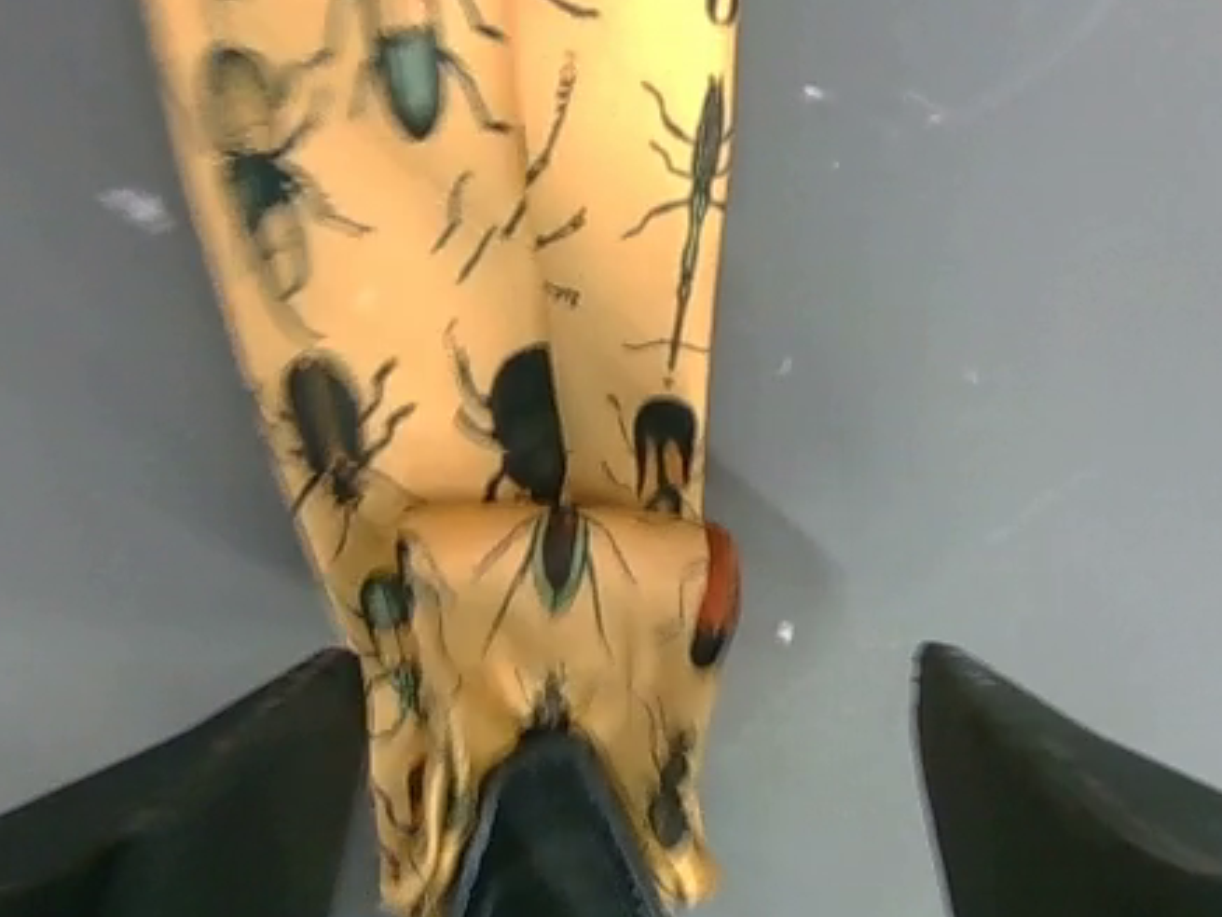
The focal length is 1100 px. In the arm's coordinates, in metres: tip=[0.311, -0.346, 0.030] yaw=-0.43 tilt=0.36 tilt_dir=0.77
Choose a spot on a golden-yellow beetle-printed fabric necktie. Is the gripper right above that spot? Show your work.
Golden-yellow beetle-printed fabric necktie: pixel (451, 68)
Where the gripper would land: (636, 670)
Offset right in the picture ≈ -0.018 m
Offset up in the picture ≈ 0.077 m
Picture right, in the arm's axes = (cos(yaw), sin(yaw)) = (cos(-0.43), sin(-0.43)) = (0.909, -0.417)
Picture up, in the arm's axes = (-sin(yaw), cos(yaw)) = (0.417, 0.909)
Move = offset right × picture right + offset up × picture up = -0.018 × (0.909, -0.417) + 0.077 × (0.417, 0.909) = (0.016, 0.077) m
New position = tip + move = (0.311, -0.346) + (0.016, 0.077) = (0.327, -0.269) m
Distance to move = √(0.016² + 0.077²) = 0.079 m
Lined up (within 0.02 m)? 0.079 ≥ 0.02, so no
